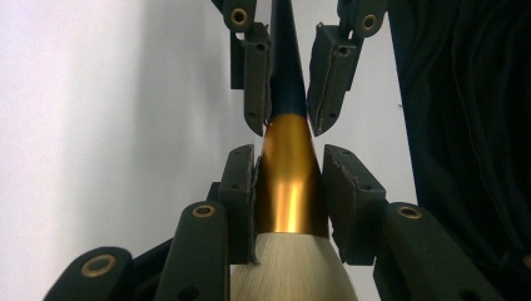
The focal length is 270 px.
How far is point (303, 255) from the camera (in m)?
0.067
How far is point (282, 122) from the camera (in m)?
0.091
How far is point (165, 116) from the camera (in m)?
0.171
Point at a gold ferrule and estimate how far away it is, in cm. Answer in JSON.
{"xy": [289, 207], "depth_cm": 7.3}
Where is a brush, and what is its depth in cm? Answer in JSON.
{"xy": [299, 272], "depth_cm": 6.3}
